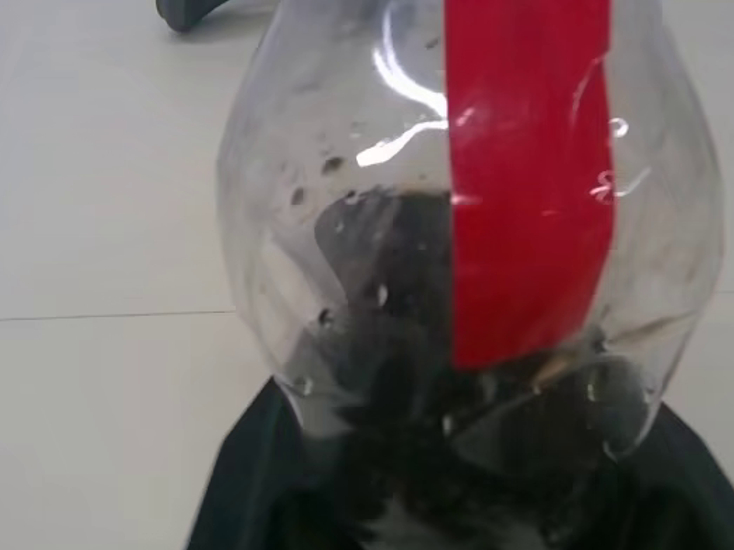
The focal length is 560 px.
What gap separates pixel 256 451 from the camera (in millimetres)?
67

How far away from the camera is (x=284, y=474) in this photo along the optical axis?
0.064 m

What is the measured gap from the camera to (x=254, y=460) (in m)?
0.066

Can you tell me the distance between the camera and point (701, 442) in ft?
0.226

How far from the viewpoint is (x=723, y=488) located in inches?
2.57

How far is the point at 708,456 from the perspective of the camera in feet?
0.222

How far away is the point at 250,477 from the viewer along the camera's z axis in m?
0.065

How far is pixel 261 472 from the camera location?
64 millimetres
